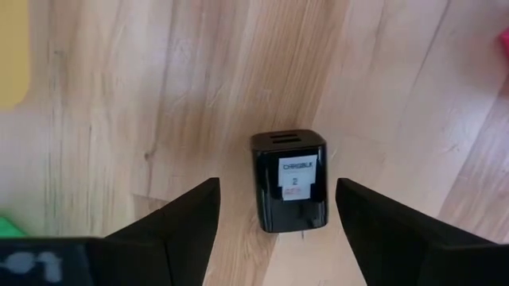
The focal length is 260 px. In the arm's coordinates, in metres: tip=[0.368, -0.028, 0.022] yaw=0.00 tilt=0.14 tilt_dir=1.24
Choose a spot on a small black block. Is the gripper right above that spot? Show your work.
Small black block: at (290, 191)
Going straight down, the gripper lands at: (280, 190)
Offset right in the picture ≈ 0.004 m
Offset up in the picture ≈ 0.001 m
Picture right, in the arm's axes = (cos(yaw), sin(yaw)) = (cos(0.00), sin(0.00)) = (1.000, 0.000)
Picture up, in the arm's axes = (-sin(yaw), cos(yaw)) = (0.000, 1.000)
Move = offset right · picture right + offset up · picture up = 0.004 · (1.000, 0.000) + 0.001 · (0.000, 1.000) = (0.004, 0.001) m
New position = tip + move = (0.368, -0.028) + (0.004, 0.001) = (0.372, -0.027) m
Length of the move = √(0.004² + 0.001²) = 0.004 m
Lined up (within 0.02 m)? 0.004 < 0.02, so yes
